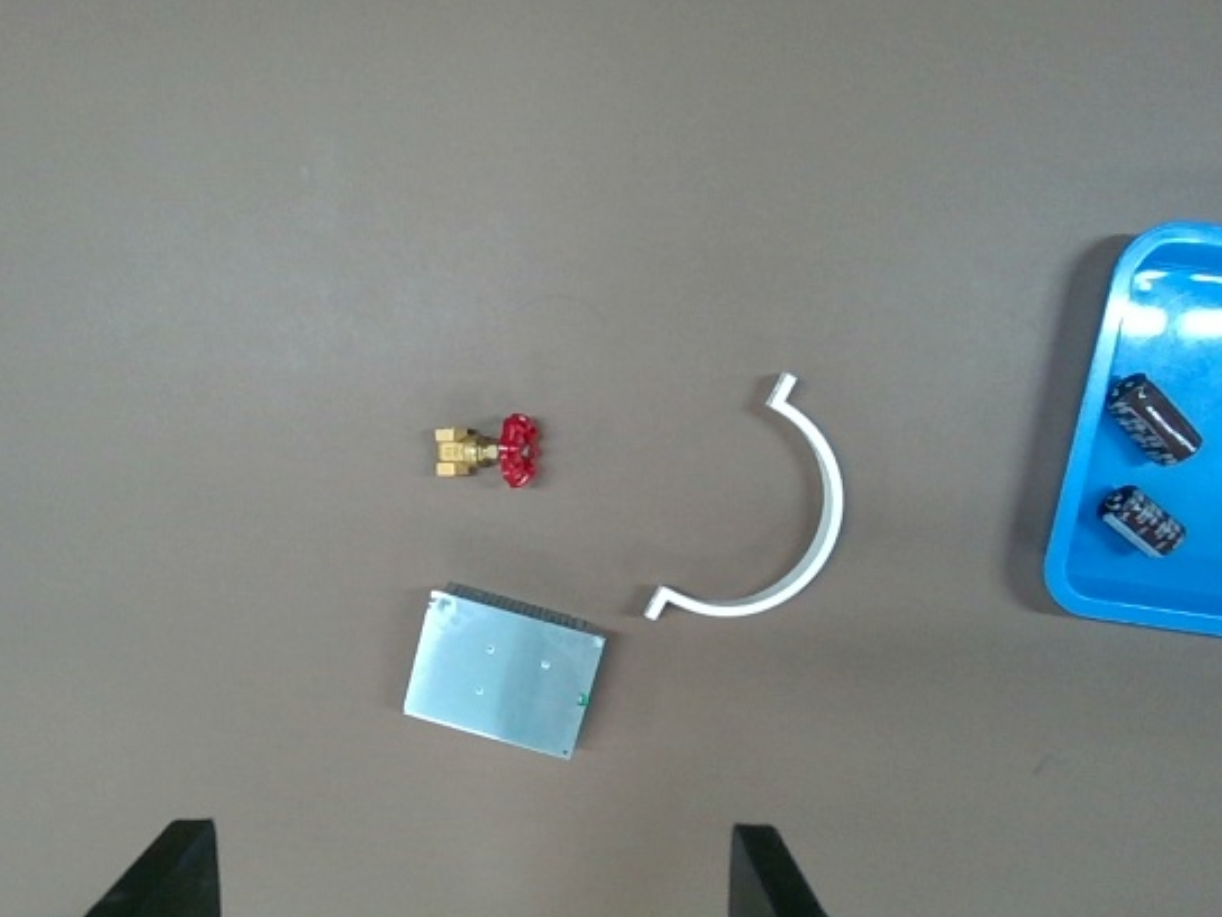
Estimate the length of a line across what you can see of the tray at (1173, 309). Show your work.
Physical span ≈ 25.7 cm
Opposite edges: (1142, 237), (1142, 623)
Span in pixels = 623 - 237 = 386 px
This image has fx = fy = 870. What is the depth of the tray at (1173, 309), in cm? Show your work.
Distance from the camera = focal length × physical span / span in pixels = 870 × 25.7 / 386 = 57.9 cm
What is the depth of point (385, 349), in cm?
63.9
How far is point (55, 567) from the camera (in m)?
0.690
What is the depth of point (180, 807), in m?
0.717
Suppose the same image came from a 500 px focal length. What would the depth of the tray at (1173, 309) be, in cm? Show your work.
Distance from the camera = focal length × physical span / span in pixels = 500 × 25.7 / 386 = 33.3 cm
